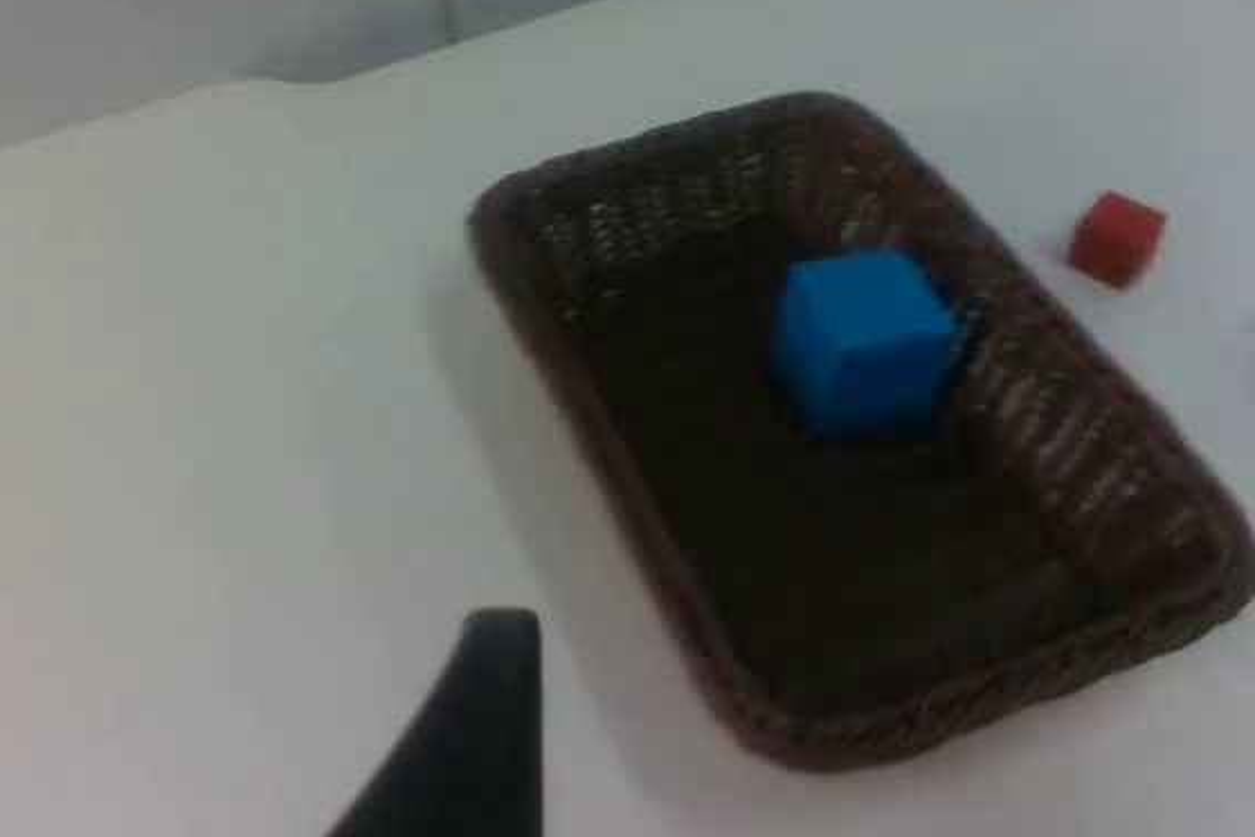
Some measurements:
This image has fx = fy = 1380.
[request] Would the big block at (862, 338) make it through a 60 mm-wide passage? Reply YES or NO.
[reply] NO
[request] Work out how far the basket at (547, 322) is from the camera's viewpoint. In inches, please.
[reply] Roughly 20.9 in
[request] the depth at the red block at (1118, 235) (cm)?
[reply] Roughly 60.9 cm
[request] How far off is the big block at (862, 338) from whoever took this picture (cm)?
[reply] Roughly 51.9 cm
